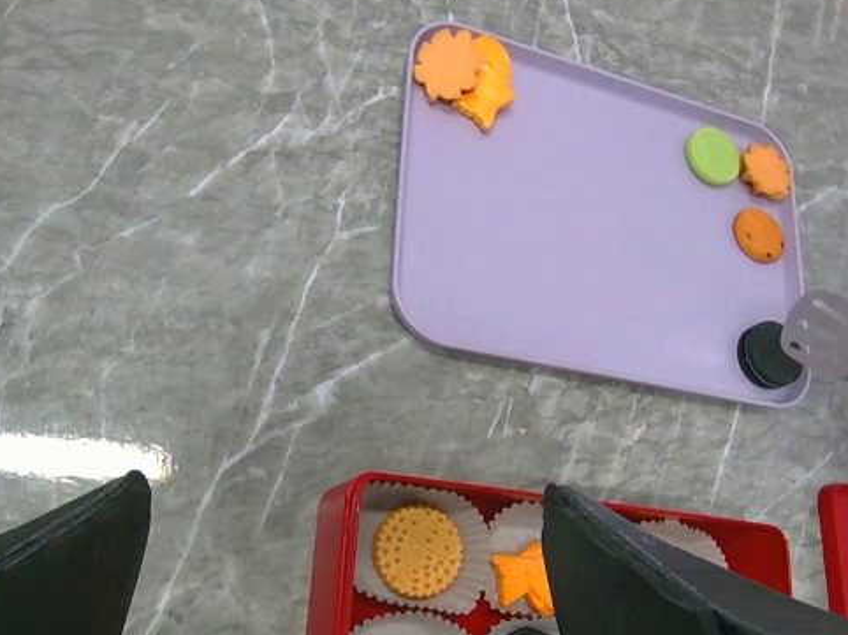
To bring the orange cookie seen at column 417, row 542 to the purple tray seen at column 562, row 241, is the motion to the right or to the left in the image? Right.
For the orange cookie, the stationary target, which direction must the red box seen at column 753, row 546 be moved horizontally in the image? Left.
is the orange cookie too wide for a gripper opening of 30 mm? Yep.
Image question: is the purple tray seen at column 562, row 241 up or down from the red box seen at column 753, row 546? Up.
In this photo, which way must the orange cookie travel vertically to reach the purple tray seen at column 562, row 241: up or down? Up.
